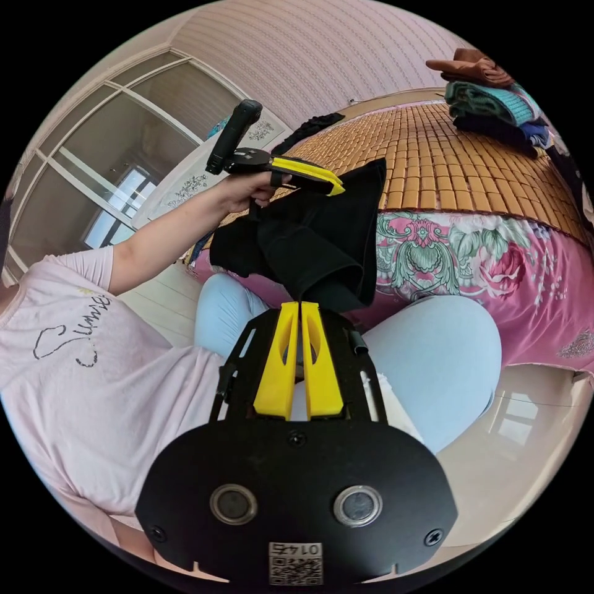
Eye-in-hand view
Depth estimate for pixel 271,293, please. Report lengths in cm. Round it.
about 45 cm

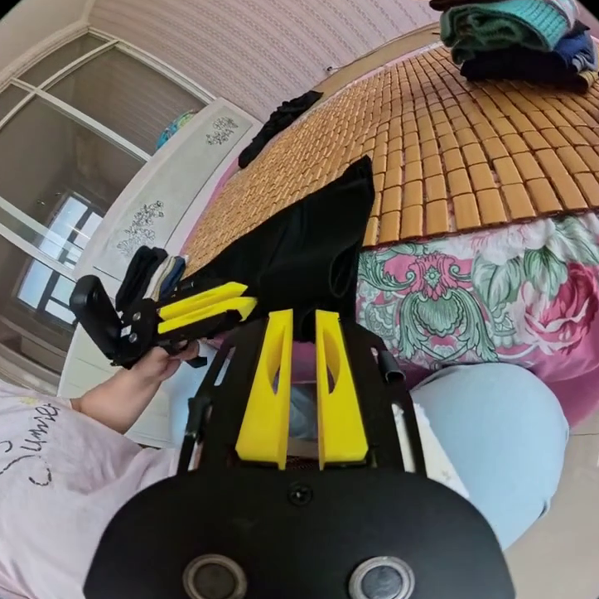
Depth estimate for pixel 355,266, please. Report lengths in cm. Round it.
about 21 cm

